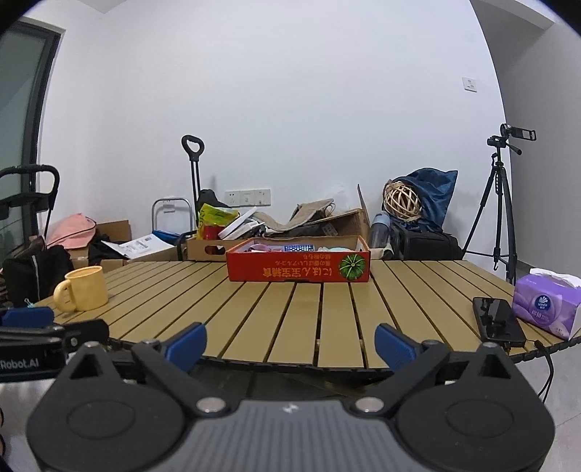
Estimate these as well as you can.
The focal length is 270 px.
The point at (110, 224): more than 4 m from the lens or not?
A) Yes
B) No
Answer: B
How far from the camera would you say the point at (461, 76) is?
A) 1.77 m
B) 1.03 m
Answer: B
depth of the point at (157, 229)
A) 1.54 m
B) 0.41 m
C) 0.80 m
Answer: A
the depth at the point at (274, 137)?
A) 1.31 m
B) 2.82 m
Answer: A
